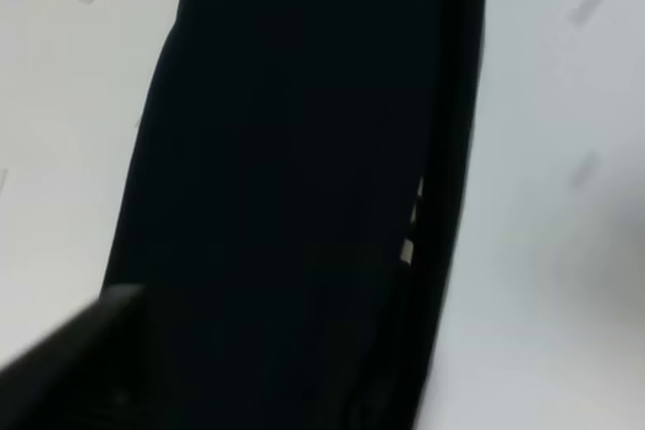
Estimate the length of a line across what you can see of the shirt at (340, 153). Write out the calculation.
Physical size ≈ 21.1 cm
Edges: (143, 115), (463, 177)
Size in the image = √((463 - 143)² + (177 - 115)²) = 326 px
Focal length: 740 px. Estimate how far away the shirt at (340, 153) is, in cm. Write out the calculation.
Distance = focal length · physical size / size in the image = 740 · 21.1 / 326 = 47.9 cm
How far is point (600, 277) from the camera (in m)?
0.442
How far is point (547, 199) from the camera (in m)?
0.461
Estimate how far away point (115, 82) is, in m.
0.505
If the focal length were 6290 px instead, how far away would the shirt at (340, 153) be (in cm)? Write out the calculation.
Distance = focal length · physical size / size in the image = 6290 · 21.1 / 326 = 407.1 cm
